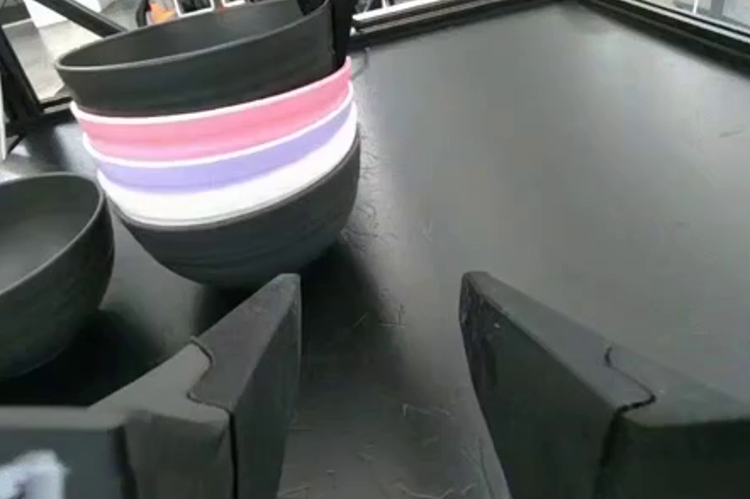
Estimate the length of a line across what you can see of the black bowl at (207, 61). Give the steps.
True size ≈ 12.4 cm
Opposite edges: (69, 90), (333, 33)
Apparent size = √((333 − 69)² + (90 − 33)²) = 270 px
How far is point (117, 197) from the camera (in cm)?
27.5
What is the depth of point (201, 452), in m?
0.05
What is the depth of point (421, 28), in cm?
72.2
